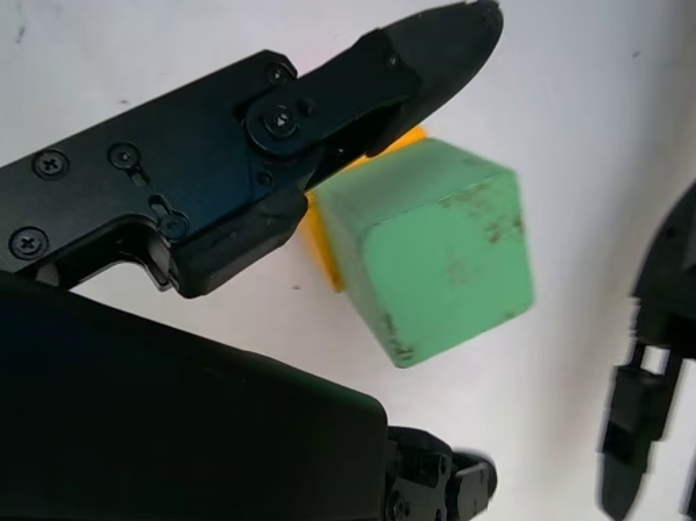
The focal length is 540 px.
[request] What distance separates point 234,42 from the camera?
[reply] 24.2 cm
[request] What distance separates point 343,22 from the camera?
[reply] 25.4 cm
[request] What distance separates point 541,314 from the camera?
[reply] 36.9 cm
